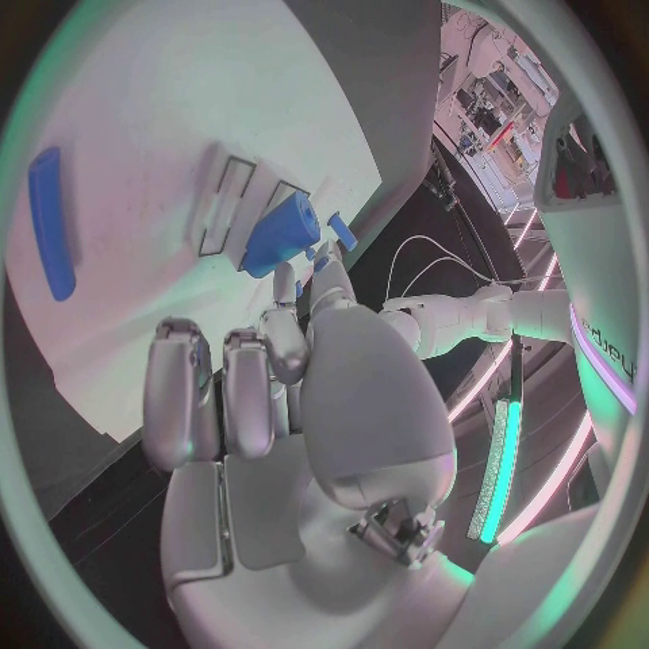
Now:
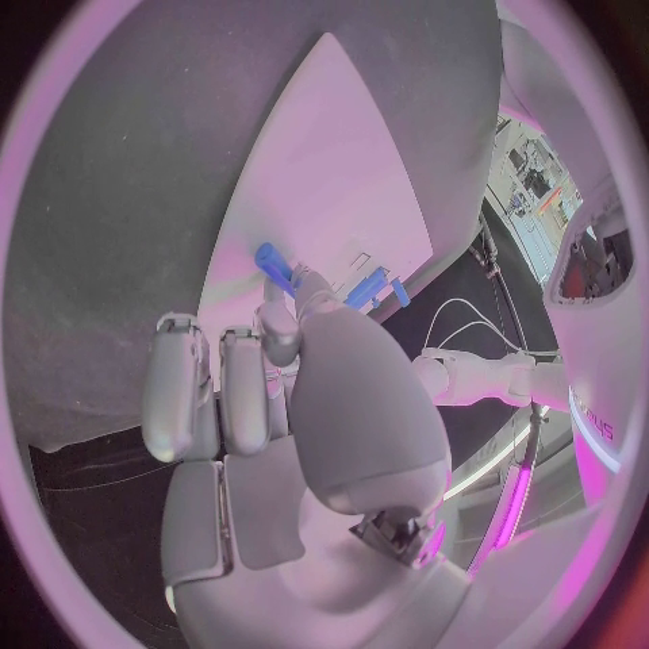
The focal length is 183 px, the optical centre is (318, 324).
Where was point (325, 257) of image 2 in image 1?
[172, 197]
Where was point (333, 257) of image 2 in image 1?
[190, 193]
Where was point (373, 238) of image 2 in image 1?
[264, 144]
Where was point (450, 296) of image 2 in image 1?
[409, 235]
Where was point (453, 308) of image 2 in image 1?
[414, 247]
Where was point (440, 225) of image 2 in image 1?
[384, 134]
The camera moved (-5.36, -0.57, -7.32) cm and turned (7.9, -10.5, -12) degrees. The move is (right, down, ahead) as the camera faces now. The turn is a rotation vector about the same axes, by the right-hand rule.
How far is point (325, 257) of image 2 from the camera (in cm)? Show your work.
Same point in image 1: (172, 197)
Lens distortion: too large to triangulate
Depth by eye ≈ 15.6 cm
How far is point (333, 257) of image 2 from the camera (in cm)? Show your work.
Same point in image 1: (190, 193)
Lens distortion: too large to triangulate
Depth by eye ≈ 16.3 cm
